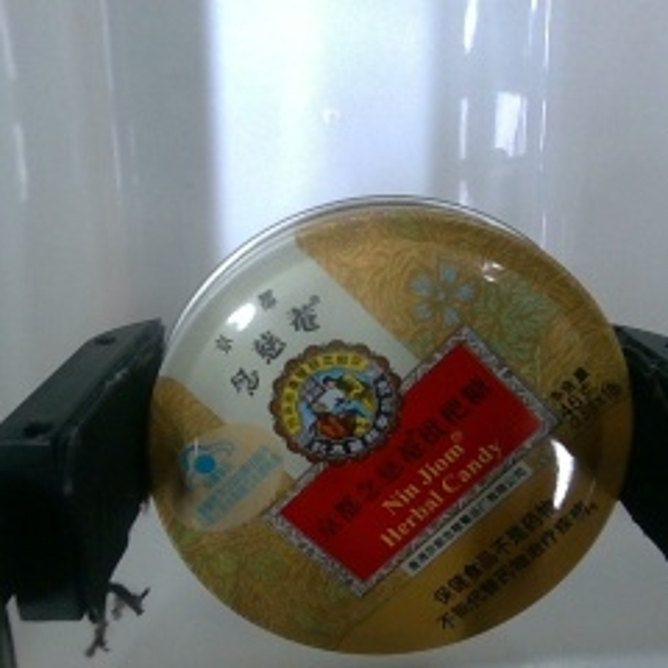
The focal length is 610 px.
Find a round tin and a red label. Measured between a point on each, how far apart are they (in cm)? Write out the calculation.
Round tin: pixel (391, 402), depth ≈ 8.0 cm
Red label: pixel (374, 499), depth ≈ 8.4 cm
Difference across the image ≈ 1.4 cm
Depth difference = 8.4 − 8.0 = 0.4 cm
Distance = √(difference across the image² + depth difference²) = √(1.4² + 0.4²) = 1.5 cm
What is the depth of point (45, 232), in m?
0.211
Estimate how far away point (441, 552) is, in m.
0.086
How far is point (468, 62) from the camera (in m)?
0.210
